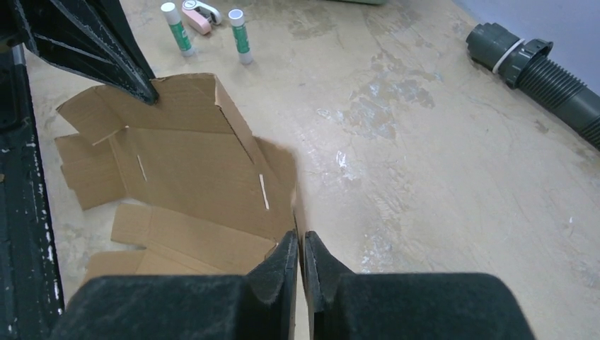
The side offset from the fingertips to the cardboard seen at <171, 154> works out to 120 mm left.
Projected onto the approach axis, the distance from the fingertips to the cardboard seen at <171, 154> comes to 123 mm.
